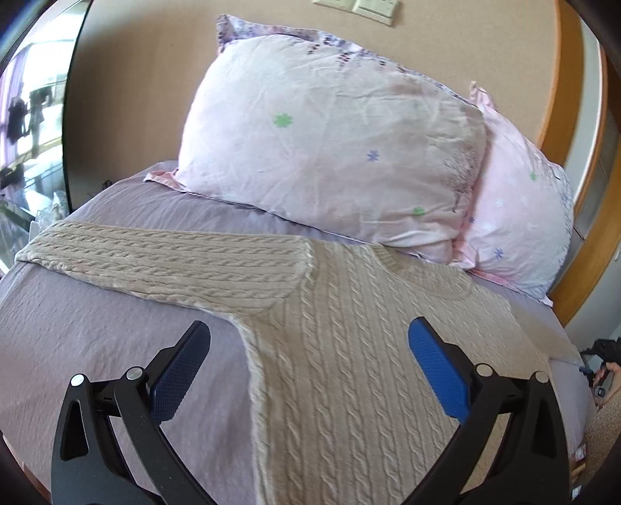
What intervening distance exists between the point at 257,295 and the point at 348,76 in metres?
0.328

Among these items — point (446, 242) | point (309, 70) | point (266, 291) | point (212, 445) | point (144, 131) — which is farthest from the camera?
point (144, 131)

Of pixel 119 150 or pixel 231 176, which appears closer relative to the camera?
pixel 231 176

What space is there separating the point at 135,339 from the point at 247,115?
1.009 ft

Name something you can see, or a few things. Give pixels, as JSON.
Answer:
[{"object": "beige cable-knit sweater", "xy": [349, 350]}, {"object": "lilac bed sheet", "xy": [97, 350]}]

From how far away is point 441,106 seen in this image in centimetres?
30.3

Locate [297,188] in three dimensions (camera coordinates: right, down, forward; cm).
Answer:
(-1.9, -8.7, 31.8)

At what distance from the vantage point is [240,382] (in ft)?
0.504

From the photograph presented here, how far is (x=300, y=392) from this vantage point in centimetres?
15.4

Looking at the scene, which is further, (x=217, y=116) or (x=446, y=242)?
(x=446, y=242)

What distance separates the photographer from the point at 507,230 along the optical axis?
1.218 feet

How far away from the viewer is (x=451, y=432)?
146mm

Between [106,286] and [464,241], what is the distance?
56.2cm

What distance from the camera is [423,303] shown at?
0.286 metres

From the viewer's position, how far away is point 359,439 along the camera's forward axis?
133 millimetres

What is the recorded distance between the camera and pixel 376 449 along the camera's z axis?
0.131m

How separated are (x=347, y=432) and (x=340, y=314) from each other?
12.0cm

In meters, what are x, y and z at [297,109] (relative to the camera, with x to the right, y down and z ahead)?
(-0.019, -0.197, 0.289)
